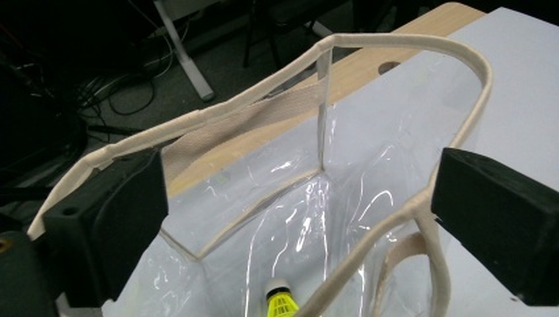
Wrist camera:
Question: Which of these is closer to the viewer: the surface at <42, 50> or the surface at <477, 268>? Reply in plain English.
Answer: Of the surface at <42, 50> and the surface at <477, 268>, nearest the camera position is the surface at <477, 268>.

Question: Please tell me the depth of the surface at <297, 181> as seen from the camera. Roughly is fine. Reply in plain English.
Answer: The range from the camera to the surface at <297, 181> is 382 mm.

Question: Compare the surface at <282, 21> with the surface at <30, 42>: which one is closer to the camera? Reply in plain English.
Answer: Of the surface at <30, 42> and the surface at <282, 21>, the one nearer the lens is the surface at <282, 21>.

